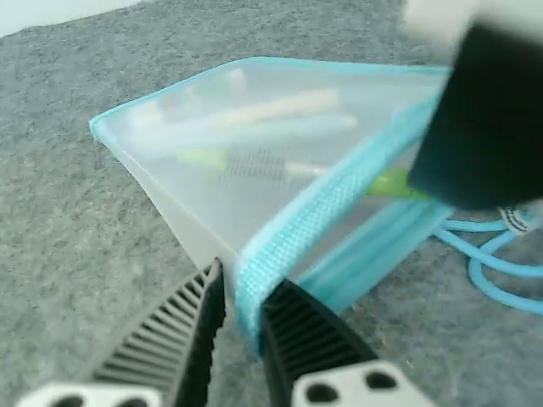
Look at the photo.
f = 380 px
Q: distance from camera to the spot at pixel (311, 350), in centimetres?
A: 8 cm.
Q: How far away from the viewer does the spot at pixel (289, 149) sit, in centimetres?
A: 22 cm.
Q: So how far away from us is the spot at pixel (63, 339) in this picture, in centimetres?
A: 19 cm.
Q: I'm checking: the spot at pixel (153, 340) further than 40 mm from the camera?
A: Yes.
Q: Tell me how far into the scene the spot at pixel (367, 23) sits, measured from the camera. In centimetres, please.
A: 33 cm.
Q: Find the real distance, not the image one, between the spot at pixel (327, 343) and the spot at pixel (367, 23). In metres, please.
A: 0.32 m.
